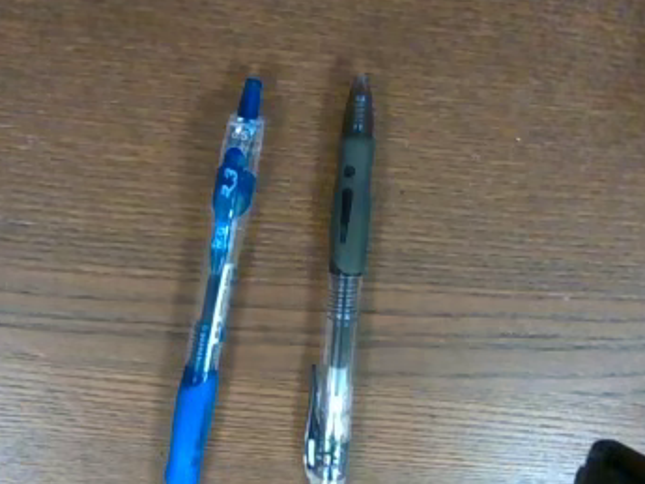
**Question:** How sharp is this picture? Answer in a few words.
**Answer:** Slightly soft, low resolution

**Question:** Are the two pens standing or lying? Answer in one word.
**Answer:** Lying

**Question:** What distance is the blue pen near 215,298 from the camera at? No need to be exact.
**Answer:** 179 millimetres

**Question:** Quick one: depth of the grey pen near 335,298? No need to be exact.
**Answer:** 185 millimetres

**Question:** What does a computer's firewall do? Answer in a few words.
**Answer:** Filters network traffic

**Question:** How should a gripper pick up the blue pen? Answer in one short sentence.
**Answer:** Close the jaws gently across the middle of its barrel.

**Question:** Tell me the distance between the camera and the point at 230,56. No need to be exact.
**Answer:** 177 millimetres

